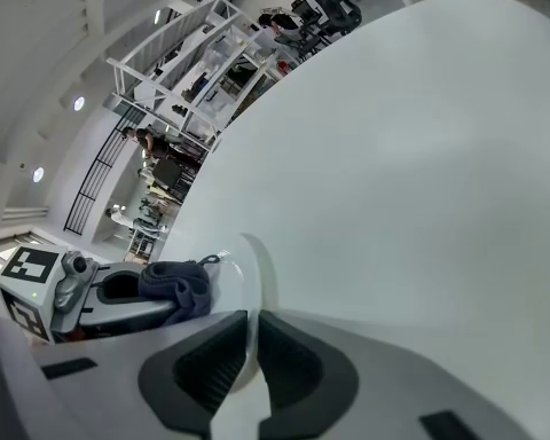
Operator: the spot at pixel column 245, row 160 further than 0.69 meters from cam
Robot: No.
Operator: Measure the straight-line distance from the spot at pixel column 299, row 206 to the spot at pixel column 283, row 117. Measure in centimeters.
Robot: Approximately 18.5 centimeters.
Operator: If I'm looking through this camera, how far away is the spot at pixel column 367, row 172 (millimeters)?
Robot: Approximately 124 millimeters.
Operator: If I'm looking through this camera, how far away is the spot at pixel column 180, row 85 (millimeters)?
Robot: Approximately 1787 millimeters.
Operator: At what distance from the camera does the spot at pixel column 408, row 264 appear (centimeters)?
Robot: Approximately 8.1 centimeters.
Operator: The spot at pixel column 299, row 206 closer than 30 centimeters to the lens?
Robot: Yes.
